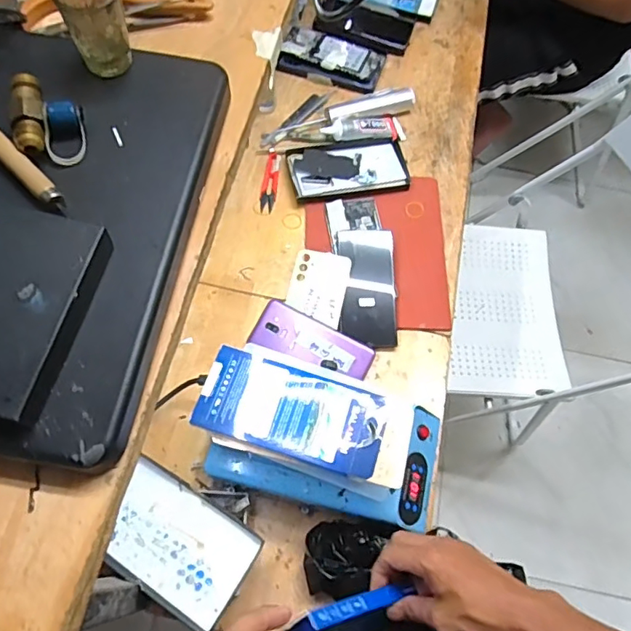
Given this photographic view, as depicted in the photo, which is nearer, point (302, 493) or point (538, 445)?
point (302, 493)

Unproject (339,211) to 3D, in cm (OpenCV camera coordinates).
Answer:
(3.4, -14.9, 77.2)

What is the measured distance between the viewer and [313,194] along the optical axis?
0.78 m

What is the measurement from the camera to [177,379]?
0.68 metres

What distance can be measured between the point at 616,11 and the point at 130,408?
1150 mm

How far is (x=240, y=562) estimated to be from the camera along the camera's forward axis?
54.9 cm

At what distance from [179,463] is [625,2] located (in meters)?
1.09

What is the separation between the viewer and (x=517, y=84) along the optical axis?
118.7cm

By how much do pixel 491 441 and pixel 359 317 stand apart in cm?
82.6

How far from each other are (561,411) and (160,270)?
4.438 feet

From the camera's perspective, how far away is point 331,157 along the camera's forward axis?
31.76 inches

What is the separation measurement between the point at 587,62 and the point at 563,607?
1.10m

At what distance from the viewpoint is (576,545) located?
1293 millimetres

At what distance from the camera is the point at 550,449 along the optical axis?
136.4 cm

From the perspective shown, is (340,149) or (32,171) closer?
(32,171)

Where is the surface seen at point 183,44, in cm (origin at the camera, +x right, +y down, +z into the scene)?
(-9.1, -18.7, 36.9)

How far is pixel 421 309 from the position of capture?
0.73 metres

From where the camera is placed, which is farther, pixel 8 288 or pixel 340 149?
pixel 340 149

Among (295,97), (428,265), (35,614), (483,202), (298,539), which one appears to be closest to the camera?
(35,614)

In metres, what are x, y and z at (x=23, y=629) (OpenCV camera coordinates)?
(-0.126, 0.135, 0.230)

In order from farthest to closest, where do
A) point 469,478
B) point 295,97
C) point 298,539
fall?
point 469,478, point 295,97, point 298,539

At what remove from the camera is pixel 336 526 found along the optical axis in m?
0.62

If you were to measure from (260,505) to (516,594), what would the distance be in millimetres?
297
